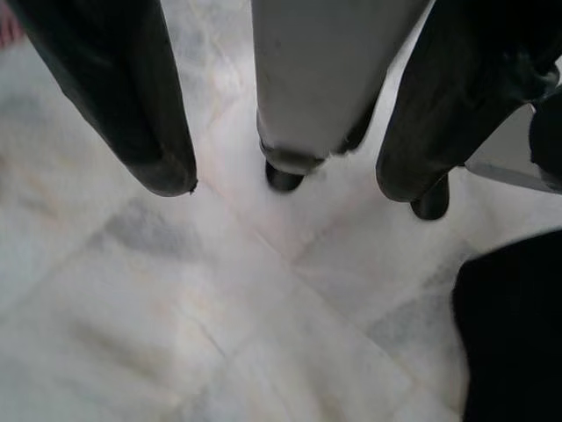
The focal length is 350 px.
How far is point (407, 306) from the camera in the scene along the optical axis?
0.595 metres

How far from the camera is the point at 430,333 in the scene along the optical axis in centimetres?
59.7

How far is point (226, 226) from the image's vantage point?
0.583 meters

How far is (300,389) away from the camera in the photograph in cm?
58.6

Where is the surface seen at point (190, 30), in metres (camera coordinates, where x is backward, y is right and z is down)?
(-0.582, -0.153, -0.316)

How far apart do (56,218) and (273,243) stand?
0.363m

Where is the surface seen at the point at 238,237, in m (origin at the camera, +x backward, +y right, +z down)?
(-0.584, -0.072, 0.033)

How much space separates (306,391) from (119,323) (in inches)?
13.08

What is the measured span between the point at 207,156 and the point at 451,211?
16.75 inches

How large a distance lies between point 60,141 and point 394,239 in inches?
23.04

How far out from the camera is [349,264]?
59.1cm

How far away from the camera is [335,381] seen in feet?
1.933

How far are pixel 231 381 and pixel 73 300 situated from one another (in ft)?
0.967

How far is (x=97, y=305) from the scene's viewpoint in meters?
0.574

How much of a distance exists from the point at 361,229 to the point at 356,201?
0.159ft

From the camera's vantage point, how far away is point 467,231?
599 millimetres

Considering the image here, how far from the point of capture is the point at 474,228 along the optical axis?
600 mm

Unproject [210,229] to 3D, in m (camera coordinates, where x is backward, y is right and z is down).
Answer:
(-0.582, -0.119, 0.019)
